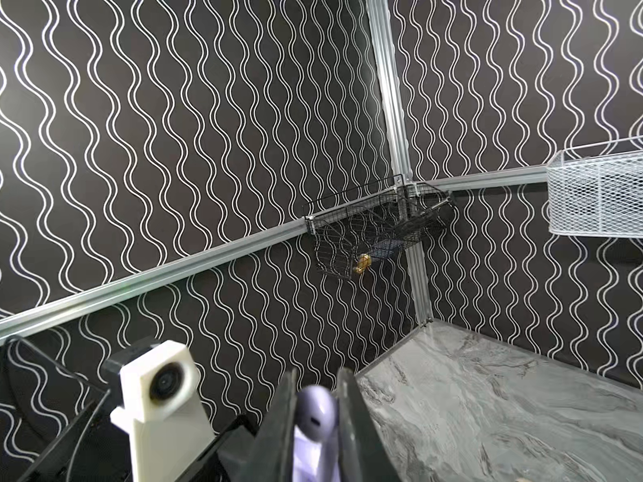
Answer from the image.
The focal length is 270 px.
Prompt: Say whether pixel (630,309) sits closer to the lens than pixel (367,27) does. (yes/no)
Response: Yes

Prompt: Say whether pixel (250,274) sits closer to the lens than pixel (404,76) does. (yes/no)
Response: Yes

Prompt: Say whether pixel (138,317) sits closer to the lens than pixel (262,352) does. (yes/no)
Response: Yes

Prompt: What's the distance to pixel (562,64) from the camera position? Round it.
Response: 49 centimeters

